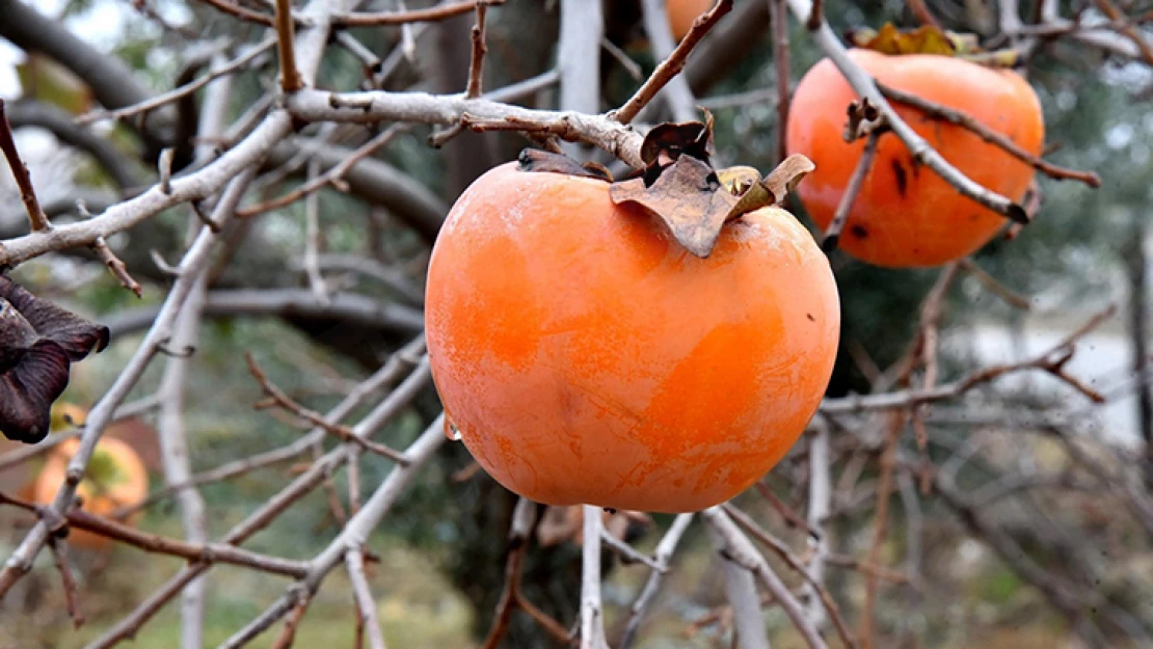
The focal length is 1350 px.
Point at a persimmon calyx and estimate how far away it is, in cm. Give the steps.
Location: (685, 182)
Endpoints: (519, 161), (786, 194)
Span in pixels = sqrt((786 - 519)^2 + (194 - 161)^2) = 269 px
Physical span: about 4.9 cm
Distance = focal length * physical span / span in pixels = 1350 * 4.9 / 269 = 24.6 cm
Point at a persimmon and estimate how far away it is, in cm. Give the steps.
Location: (622, 343)
Endpoints: (426, 304), (827, 380)
Span in pixels = sqrt((827 - 426)^2 + (380 - 304)^2) = 408 px
Physical span: about 7.8 cm
Distance = focal length * physical span / span in pixels = 1350 * 7.8 / 408 = 25.8 cm
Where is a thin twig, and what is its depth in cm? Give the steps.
Location: (989, 135)
Endpoints: (877, 84), (1100, 186)
Span in pixels = sqrt((1100 - 877)^2 + (186 - 84)^2) = 245 px
Physical span: about 6.2 cm
Distance = focal length * physical span / span in pixels = 1350 * 6.2 / 245 = 34.2 cm
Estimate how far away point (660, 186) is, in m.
0.245
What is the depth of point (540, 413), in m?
0.259
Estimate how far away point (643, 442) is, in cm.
25.6
